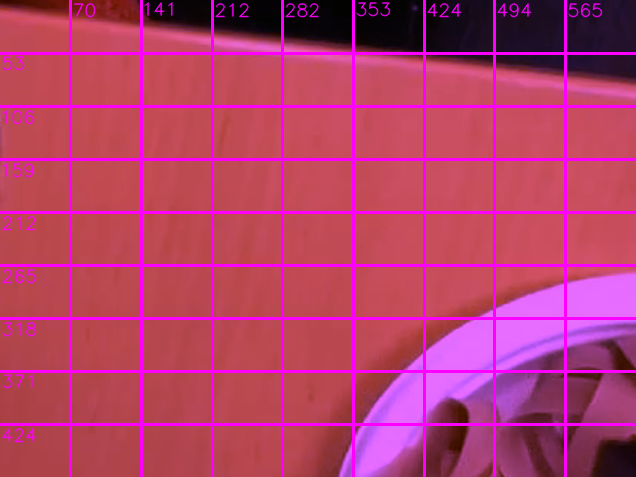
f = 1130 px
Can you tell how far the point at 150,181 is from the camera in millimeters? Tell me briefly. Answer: Roughly 360 millimeters from the viewpoint.
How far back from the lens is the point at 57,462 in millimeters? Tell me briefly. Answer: Approximately 378 millimeters.
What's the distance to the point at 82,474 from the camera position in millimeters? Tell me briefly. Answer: 379 millimeters or so.
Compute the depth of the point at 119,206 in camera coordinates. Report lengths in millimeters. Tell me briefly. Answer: Roughly 362 millimeters.
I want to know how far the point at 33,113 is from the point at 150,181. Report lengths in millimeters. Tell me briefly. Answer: Somewhere around 43 millimeters.
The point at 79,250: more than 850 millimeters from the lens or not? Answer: no
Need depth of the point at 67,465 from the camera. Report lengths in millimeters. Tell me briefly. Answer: Approximately 378 millimeters.
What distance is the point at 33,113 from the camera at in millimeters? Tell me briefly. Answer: About 357 millimeters.
